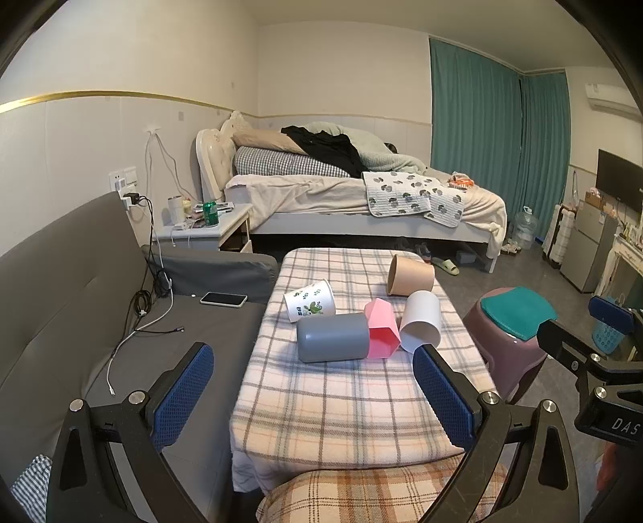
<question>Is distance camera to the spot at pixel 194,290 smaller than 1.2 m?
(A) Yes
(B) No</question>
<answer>(A)</answer>
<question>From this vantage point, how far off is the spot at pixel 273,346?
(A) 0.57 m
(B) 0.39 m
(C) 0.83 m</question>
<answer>(B)</answer>
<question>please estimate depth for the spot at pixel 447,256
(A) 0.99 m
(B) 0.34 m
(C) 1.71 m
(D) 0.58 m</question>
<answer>(C)</answer>
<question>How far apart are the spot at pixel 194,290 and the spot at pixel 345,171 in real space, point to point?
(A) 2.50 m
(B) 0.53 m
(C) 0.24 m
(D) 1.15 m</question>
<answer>(D)</answer>
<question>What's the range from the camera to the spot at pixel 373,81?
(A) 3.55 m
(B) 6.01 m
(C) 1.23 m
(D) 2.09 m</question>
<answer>(D)</answer>
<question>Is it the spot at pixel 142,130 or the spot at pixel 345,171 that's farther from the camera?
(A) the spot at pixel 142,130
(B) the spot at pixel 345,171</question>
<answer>(B)</answer>
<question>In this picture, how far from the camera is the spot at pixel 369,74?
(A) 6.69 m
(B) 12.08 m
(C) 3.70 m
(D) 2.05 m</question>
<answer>(D)</answer>
